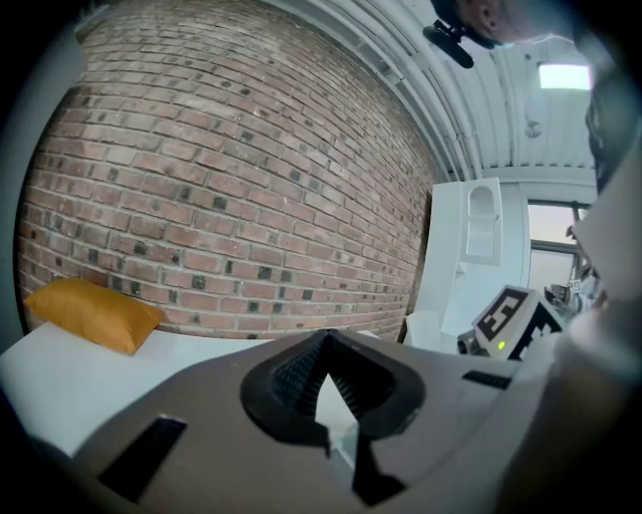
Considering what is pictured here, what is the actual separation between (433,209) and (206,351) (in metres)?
1.57

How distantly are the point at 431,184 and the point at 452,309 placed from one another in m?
1.35

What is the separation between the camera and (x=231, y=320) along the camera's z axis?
1.364 ft

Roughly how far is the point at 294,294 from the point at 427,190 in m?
1.43

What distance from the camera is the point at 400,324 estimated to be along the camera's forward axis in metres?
1.08

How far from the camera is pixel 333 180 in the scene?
57.5 cm

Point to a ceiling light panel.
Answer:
(564, 75)

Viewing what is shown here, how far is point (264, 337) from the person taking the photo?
18.90 inches

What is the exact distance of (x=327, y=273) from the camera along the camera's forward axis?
1.991 feet

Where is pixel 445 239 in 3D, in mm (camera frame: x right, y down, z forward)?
(920, -123, 942)

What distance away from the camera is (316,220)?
55.2cm

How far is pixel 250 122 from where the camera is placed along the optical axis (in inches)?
14.54

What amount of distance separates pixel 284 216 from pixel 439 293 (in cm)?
111.8

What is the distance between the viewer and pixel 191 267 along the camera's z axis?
343mm

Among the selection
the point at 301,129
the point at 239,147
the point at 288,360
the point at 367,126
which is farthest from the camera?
the point at 367,126

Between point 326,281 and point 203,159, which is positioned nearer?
point 203,159

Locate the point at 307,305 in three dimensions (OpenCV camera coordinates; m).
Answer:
(-0.058, 0.194, 0.569)

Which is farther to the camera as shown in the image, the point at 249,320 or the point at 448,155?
the point at 448,155
